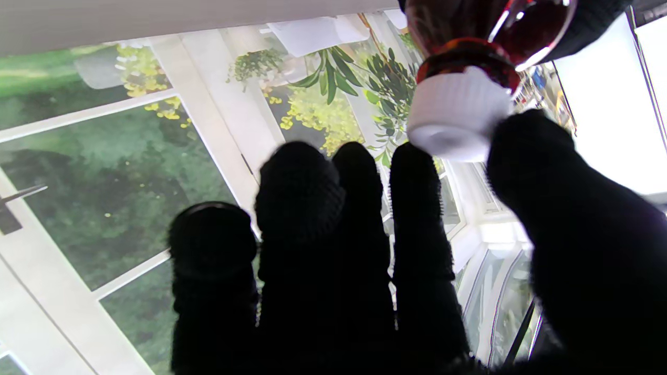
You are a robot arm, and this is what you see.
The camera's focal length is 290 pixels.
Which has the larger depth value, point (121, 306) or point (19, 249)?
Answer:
Point (121, 306).
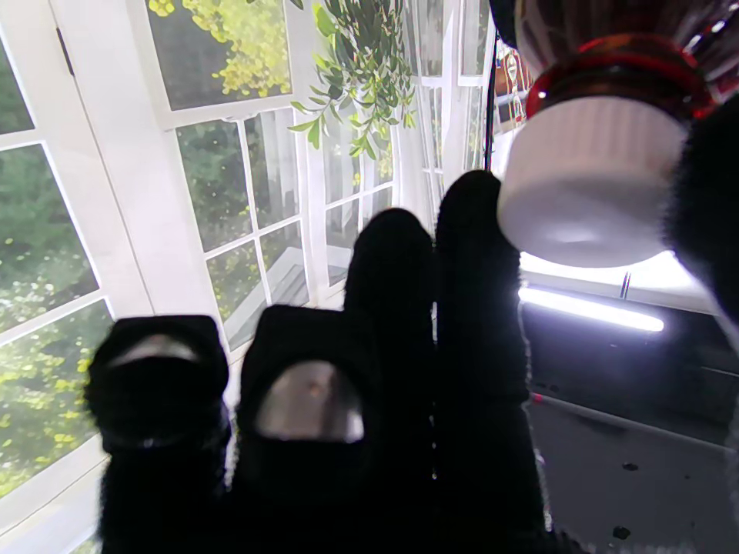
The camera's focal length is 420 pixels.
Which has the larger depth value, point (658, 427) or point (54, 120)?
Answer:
Point (658, 427).
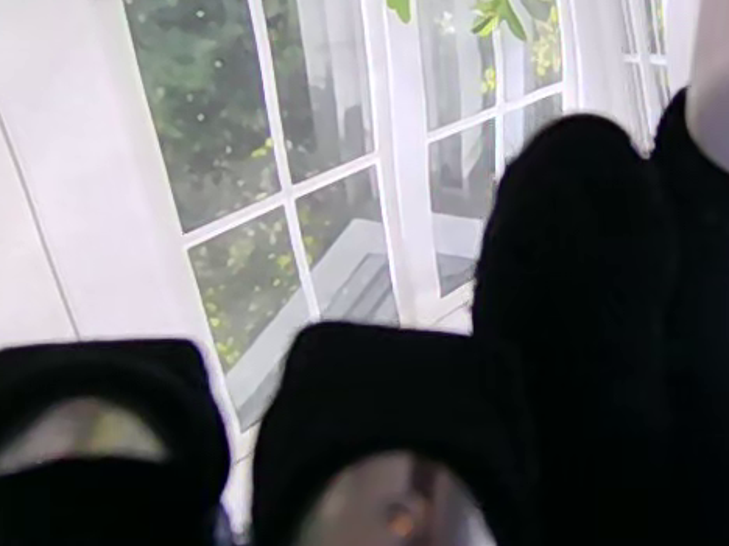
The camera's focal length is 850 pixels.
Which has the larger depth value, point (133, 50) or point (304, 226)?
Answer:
Point (304, 226).
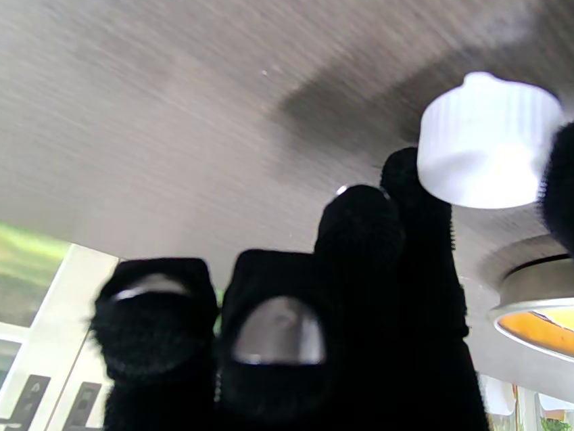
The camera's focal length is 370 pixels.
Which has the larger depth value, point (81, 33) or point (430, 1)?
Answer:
Point (81, 33).
